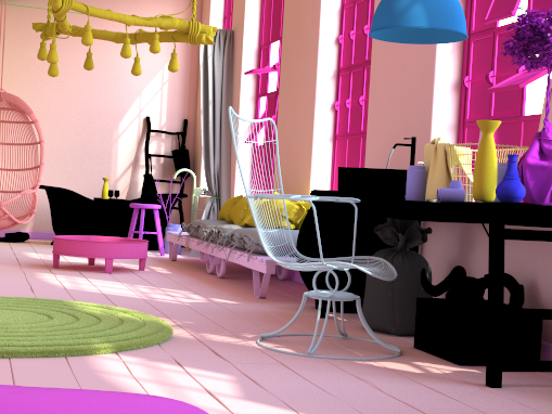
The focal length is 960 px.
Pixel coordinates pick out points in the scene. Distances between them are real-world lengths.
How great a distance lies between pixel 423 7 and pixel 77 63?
8.50m

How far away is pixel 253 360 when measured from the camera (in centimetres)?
455

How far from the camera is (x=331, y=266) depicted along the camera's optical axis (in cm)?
486

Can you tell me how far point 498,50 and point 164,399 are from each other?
194 inches

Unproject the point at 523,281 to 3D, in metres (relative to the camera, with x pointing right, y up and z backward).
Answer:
(1.34, -0.40, -5.32)

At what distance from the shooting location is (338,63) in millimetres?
8707

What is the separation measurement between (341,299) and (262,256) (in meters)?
2.49

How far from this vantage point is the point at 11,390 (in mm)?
1435

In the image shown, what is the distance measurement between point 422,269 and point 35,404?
4.20m

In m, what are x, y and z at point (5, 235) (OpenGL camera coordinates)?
(-3.34, -0.35, -11.71)

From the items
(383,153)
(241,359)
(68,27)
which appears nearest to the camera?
(241,359)

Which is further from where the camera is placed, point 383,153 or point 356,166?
point 356,166

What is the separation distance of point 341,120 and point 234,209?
141 cm

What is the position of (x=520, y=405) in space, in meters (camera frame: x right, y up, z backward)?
(0.97, -0.80, -3.92)

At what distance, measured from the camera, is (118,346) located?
4521mm

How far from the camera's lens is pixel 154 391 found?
3716mm

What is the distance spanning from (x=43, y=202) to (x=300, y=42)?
16.7 feet

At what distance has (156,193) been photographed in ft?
42.1

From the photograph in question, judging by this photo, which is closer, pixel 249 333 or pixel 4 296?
pixel 249 333

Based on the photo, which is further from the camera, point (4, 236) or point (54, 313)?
point (4, 236)

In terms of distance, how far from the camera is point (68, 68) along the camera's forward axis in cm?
1273

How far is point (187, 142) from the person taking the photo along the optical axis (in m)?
13.3

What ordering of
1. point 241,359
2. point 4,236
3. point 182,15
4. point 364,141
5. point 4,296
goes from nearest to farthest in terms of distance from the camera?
point 241,359, point 4,296, point 364,141, point 4,236, point 182,15
